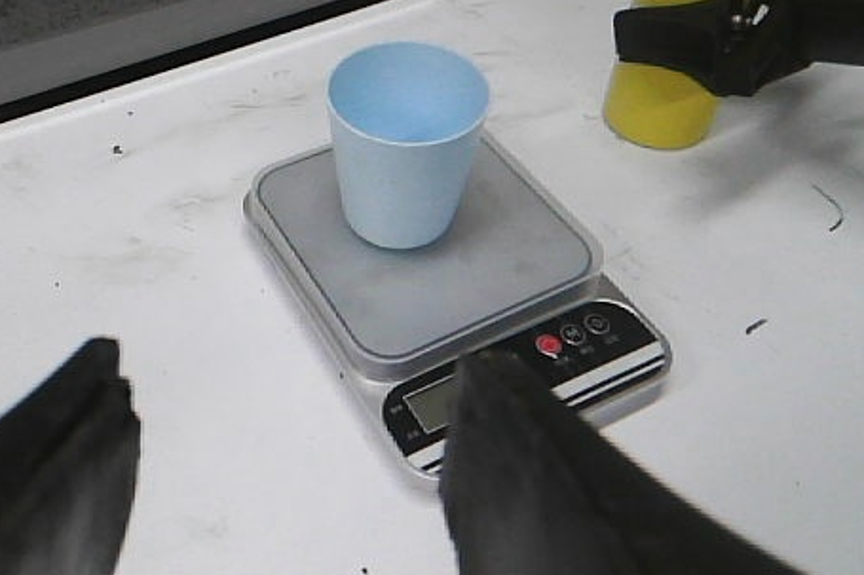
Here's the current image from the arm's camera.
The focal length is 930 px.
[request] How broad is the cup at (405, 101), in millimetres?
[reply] 63 millimetres
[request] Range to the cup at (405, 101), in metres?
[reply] 0.461 metres
